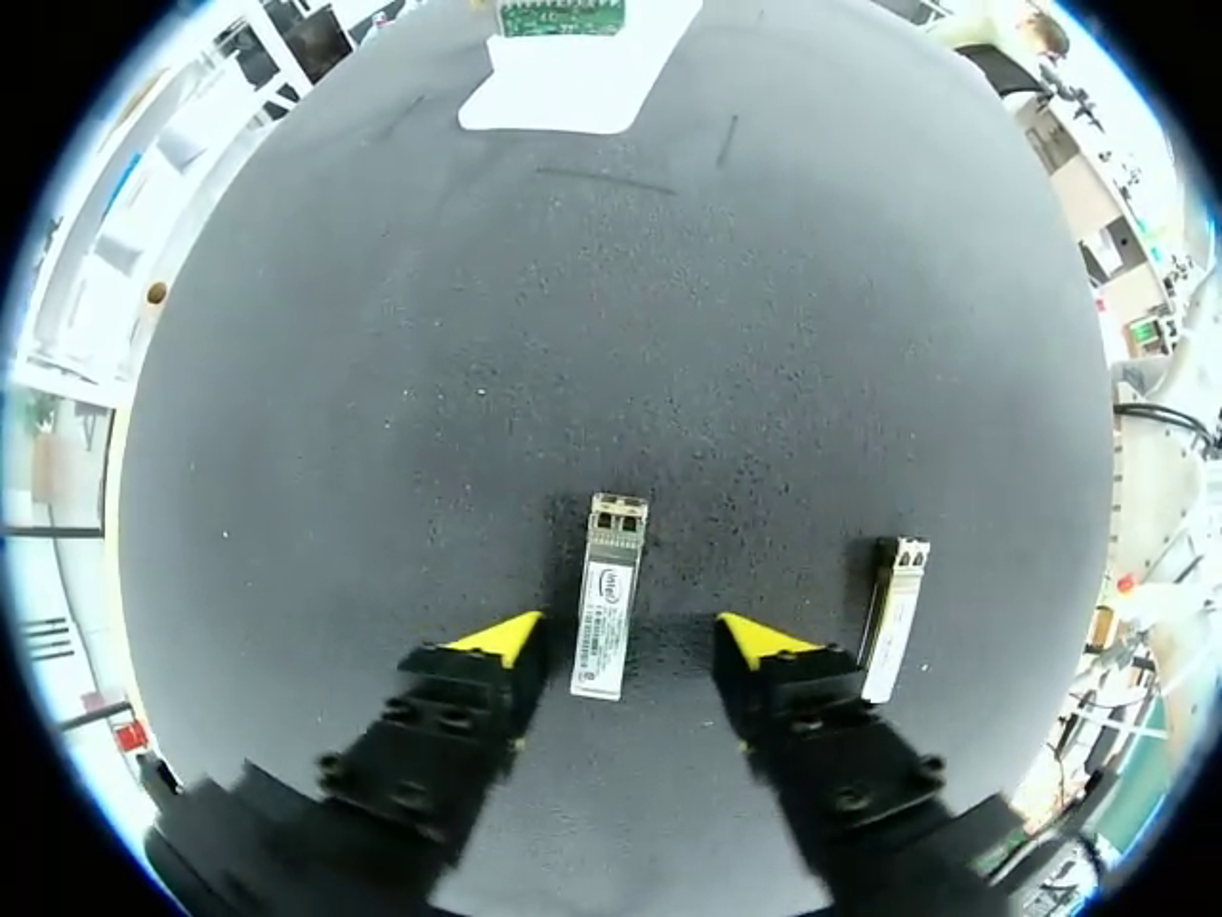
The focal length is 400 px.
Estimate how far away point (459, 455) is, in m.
0.11
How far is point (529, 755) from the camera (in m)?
0.10
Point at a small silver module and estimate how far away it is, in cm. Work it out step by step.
Location: (602, 619)
Endpoints: (580, 593), (633, 600)
Apparent size = √((633 − 580)² + (600 − 593)²) = 53 px
Actual size ≈ 1.3 cm
Distance = focal length × actual size / apparent size = 400 × 1.3 / 53 = 9.8 cm
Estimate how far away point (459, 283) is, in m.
0.11
